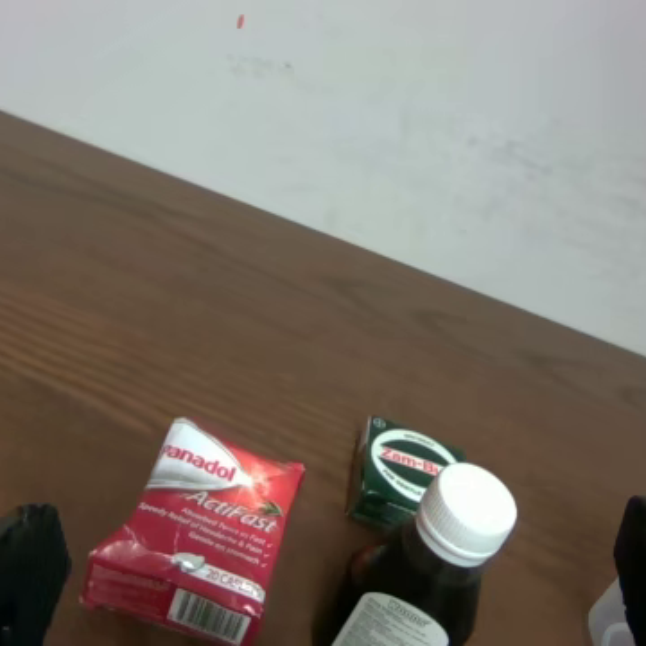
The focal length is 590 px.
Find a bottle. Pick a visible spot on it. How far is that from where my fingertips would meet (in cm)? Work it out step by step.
Where the fingertips would meet: at (321, 530), depth ≈ 9.5 cm
Bottle: at (413, 580), depth ≈ 20.4 cm
Forward = object depth - fingertip depth = 20.4 - 9.5 = 10.9 cm
Right of the fingertips ≈ 3.1 cm
Down from the fingertips ≈ 5.6 cm
Straight-line distance = sqrt(forward^2 + right^2 + down^2) = sqrt(10.9^2 + 3.1^2 + 5.6^2) = 12.6 cm
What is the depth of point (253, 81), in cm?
57.4
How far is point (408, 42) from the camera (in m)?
0.534
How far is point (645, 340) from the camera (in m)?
0.629
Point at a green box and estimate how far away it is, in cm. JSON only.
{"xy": [401, 458], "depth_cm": 33.3}
